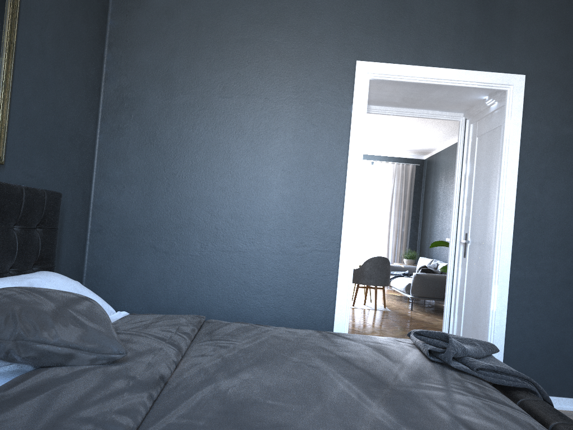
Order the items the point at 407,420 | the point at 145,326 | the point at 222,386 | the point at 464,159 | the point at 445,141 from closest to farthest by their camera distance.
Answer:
1. the point at 407,420
2. the point at 222,386
3. the point at 145,326
4. the point at 464,159
5. the point at 445,141

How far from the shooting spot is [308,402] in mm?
1300

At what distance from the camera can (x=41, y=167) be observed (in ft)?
9.03

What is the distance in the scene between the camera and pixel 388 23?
3478 mm

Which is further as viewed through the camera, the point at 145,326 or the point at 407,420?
the point at 145,326

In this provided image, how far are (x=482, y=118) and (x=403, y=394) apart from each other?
3260mm

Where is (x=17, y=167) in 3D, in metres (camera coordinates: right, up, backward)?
(-1.36, 0.28, -2.51)

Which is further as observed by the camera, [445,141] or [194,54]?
[445,141]

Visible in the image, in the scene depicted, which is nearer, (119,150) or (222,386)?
(222,386)

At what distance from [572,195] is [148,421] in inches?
130

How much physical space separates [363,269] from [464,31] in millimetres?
4526

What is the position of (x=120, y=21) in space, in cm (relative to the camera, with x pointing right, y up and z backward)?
(-117, 141, -349)

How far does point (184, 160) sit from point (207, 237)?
56cm

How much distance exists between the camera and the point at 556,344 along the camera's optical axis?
3430mm

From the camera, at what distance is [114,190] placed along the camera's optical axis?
3.46 m

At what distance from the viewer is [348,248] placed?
3420 mm

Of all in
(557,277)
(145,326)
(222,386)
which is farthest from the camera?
(557,277)

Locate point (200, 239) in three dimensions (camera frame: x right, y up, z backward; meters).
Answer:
(-0.60, -0.12, -3.45)

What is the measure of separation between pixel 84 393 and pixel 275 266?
231cm

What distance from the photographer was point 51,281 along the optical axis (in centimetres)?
216

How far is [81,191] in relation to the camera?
3.31 metres

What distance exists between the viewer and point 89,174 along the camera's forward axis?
11.2ft

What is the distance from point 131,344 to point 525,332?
9.29ft
